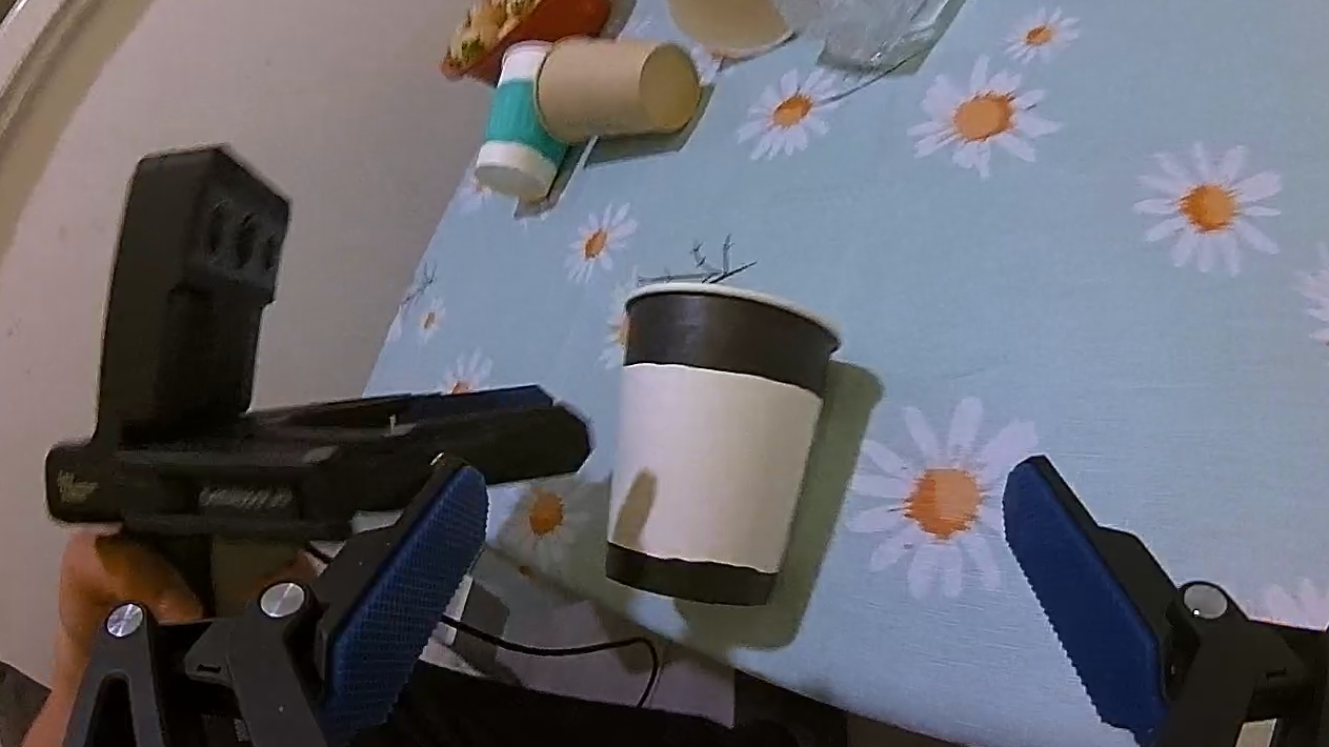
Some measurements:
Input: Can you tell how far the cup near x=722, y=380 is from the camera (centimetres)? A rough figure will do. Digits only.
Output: 18
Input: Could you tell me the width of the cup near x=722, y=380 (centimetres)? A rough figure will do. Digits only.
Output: 6
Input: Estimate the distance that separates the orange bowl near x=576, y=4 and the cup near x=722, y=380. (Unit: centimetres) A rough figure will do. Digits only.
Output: 42
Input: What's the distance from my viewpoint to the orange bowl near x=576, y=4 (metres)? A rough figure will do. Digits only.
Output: 0.48
